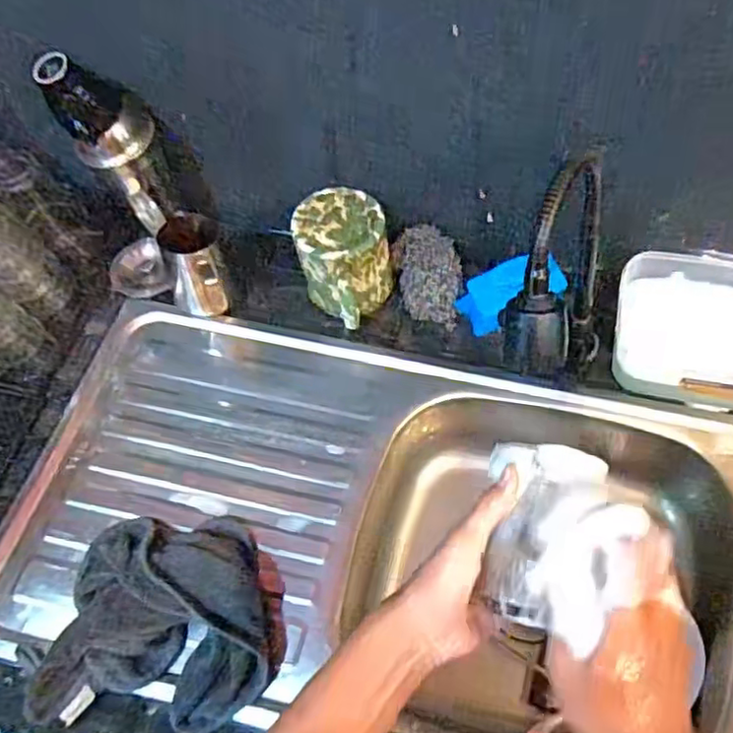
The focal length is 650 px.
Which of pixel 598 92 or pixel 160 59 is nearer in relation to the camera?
pixel 598 92

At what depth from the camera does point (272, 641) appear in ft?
1.87

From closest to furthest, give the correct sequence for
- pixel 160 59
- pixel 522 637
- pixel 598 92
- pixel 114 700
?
pixel 522 637 → pixel 114 700 → pixel 598 92 → pixel 160 59

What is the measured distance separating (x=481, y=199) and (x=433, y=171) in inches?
2.37

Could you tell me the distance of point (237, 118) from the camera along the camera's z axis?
2.473ft

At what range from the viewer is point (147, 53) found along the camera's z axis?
2.356 ft

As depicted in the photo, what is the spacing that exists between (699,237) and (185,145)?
22.18 inches

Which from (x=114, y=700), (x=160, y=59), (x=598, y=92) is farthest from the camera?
(x=160, y=59)

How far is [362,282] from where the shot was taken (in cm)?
72.1

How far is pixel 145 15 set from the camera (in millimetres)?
706

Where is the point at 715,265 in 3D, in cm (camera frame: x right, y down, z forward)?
(37.7, -10.7, 66.5)

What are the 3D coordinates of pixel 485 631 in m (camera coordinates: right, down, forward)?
(0.077, 0.170, 0.392)

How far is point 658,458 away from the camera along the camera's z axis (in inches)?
27.66

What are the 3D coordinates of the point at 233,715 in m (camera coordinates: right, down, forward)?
(-0.111, 0.301, 0.545)

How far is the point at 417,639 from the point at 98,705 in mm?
344

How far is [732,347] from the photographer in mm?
633

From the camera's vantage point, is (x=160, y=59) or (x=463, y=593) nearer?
(x=463, y=593)

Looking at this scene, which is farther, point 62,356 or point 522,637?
point 62,356

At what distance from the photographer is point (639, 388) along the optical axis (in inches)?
25.38

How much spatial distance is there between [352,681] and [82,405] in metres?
0.49

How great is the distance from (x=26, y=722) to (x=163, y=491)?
0.739 feet

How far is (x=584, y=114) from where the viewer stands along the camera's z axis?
64.7cm

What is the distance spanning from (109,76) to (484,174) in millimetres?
386
